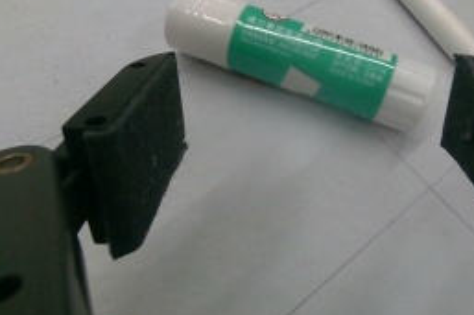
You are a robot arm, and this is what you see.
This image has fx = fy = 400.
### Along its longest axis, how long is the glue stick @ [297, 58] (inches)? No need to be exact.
4

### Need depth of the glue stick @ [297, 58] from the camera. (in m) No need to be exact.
0.14

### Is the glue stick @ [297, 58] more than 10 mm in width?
yes

